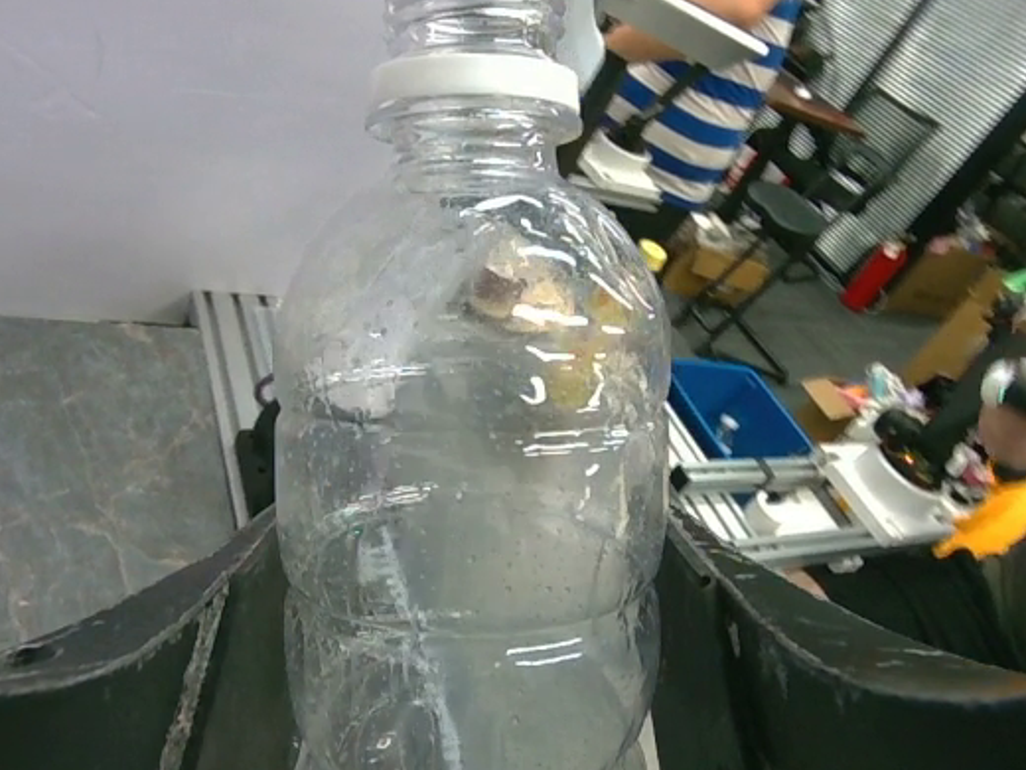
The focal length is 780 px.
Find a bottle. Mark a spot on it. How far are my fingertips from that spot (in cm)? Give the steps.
Where the fingertips would meet: pixel (476, 496), depth ≈ 14.9 cm
Bottle: pixel (476, 352), depth ≈ 9.1 cm
Ahead = object depth - fingertip depth = 9.1 - 14.9 = -5.8 cm
Right of the fingertips ≈ 0.1 cm
Down from the fingertips ≈ -2.4 cm
Straight-line distance = √(ahead² + right² + down²) = √((-5.8)² + 0.1² + (-2.4)²) = 6.3 cm
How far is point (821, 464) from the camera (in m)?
1.016
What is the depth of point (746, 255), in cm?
305.0
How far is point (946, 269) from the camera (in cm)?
392.2
